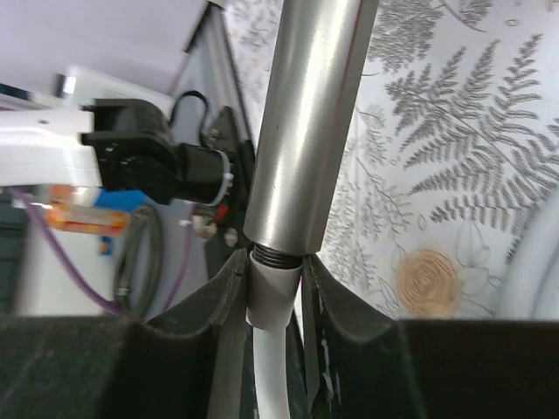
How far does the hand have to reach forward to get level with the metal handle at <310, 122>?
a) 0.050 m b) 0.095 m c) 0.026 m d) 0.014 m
d

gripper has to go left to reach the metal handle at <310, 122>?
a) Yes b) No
b

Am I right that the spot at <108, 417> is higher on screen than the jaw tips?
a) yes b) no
b

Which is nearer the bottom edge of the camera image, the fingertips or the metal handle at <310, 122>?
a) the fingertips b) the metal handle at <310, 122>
a

